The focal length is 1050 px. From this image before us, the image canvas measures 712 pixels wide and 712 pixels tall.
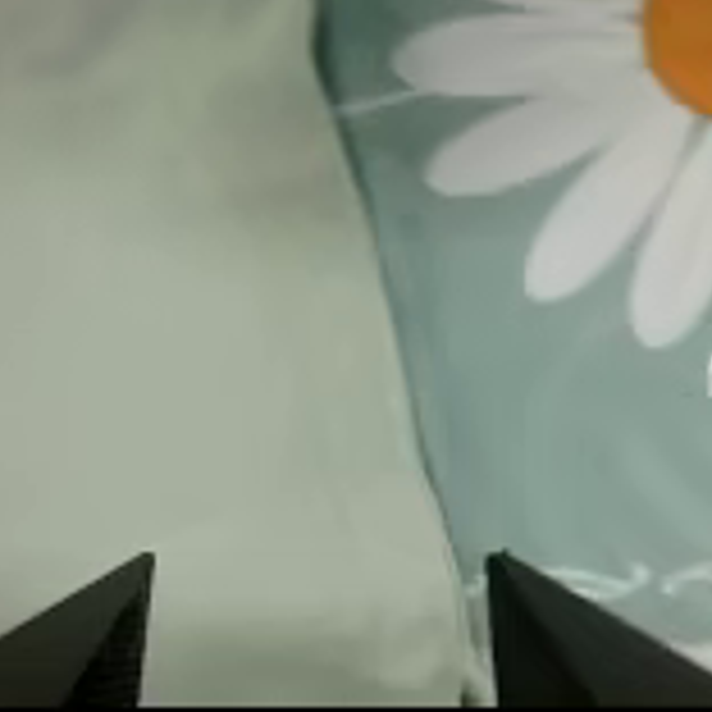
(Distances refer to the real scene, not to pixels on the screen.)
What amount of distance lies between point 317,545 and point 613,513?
0.069m

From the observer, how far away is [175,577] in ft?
0.854

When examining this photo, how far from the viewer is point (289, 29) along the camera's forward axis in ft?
0.613

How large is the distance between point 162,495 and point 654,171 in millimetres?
137

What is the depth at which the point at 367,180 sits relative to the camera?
0.196 m

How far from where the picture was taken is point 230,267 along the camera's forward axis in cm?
21.4

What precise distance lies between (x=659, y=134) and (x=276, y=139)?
6.9cm

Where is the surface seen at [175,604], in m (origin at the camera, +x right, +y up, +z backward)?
(-0.046, -0.063, -0.263)

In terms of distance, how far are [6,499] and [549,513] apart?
0.140 m

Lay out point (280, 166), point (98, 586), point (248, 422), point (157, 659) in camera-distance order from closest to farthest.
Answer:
point (98, 586) → point (280, 166) → point (248, 422) → point (157, 659)

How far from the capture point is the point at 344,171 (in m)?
0.196

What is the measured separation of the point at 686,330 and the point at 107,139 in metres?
0.117

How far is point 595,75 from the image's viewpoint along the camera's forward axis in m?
0.175

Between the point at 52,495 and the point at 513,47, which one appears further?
the point at 52,495

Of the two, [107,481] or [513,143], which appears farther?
[107,481]

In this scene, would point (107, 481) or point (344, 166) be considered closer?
point (344, 166)

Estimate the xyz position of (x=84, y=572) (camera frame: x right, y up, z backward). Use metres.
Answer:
(-0.072, -0.057, -0.273)

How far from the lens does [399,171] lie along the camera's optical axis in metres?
0.193

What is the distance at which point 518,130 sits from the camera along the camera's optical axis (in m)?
0.183

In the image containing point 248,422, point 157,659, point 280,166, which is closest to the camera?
point 280,166

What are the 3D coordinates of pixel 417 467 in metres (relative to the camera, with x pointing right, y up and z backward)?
(0.013, -0.024, -0.224)

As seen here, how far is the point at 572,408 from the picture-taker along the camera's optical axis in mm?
206

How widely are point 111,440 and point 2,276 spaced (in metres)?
0.046
